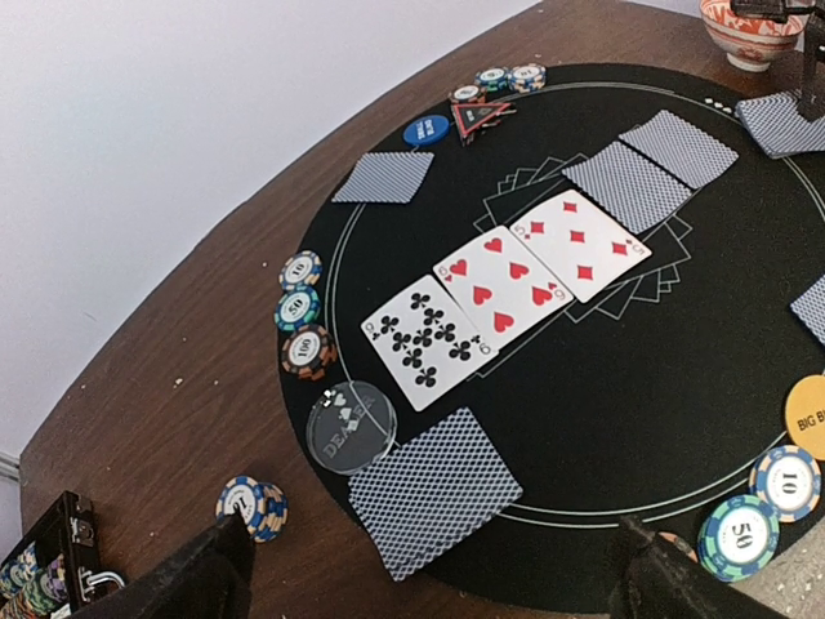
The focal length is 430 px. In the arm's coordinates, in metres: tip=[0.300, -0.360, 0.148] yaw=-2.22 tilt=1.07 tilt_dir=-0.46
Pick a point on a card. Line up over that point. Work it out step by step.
Card: pixel (428, 344)
Going straight down, the gripper lands at: (512, 566)
Gap right in the image: about -0.043 m
Gap up in the image: about 0.138 m
Image right, in the arm's axes = (cos(yaw), sin(yaw)) = (cos(-2.22), sin(-2.22)) = (-0.605, -0.797)
Image up, in the arm's axes = (-sin(yaw), cos(yaw)) = (0.797, -0.605)
Move = gap right * image right + gap up * image up = -0.043 * (-0.605, -0.797) + 0.138 * (0.797, -0.605) = (0.136, -0.049) m
New position = tip + move = (0.300, -0.360) + (0.136, -0.049) = (0.436, -0.409) m
Length of the move = sqrt(0.136^2 + (-0.049)^2) = 0.145 m
Lined up before moving (within 0.02 m)? 0.145 >= 0.02, so no
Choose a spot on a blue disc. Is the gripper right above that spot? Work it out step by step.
Blue disc: pixel (428, 129)
Going straight down, the gripper lands at: (512, 566)
Gap right in the image: about -0.039 m
Gap up in the image: about 0.380 m
Image right, in the arm's axes = (cos(yaw), sin(yaw)) = (cos(-2.22), sin(-2.22)) = (-0.605, -0.797)
Image up, in the arm's axes = (-sin(yaw), cos(yaw)) = (0.797, -0.605)
Move = gap right * image right + gap up * image up = -0.039 * (-0.605, -0.797) + 0.380 * (0.797, -0.605) = (0.326, -0.199) m
New position = tip + move = (0.300, -0.360) + (0.326, -0.199) = (0.626, -0.559) m
Length of the move = sqrt(0.326^2 + (-0.199)^2) = 0.382 m
Lined up (within 0.02 m)? 0.382 >= 0.02, so no
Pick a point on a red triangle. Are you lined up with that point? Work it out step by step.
Red triangle: pixel (485, 110)
Going straight down, the gripper lands at: (512, 566)
Gap right in the image: about 0.021 m, after correcting for the viewing angle (in raw pixels, the point is left of the landing spot)
Gap up in the image: about 0.375 m
Image right, in the arm's axes = (cos(yaw), sin(yaw)) = (cos(-2.22), sin(-2.22)) = (-0.605, -0.797)
Image up, in the arm's axes = (-sin(yaw), cos(yaw)) = (0.797, -0.605)
Move = gap right * image right + gap up * image up = 0.021 * (-0.605, -0.797) + 0.375 * (0.797, -0.605) = (0.286, -0.244) m
New position = tip + move = (0.300, -0.360) + (0.286, -0.244) = (0.586, -0.604) m
Length of the move = sqrt(0.286^2 + (-0.244)^2) = 0.376 m
Lined up (within 0.02 m)? 0.376 >= 0.02, so no
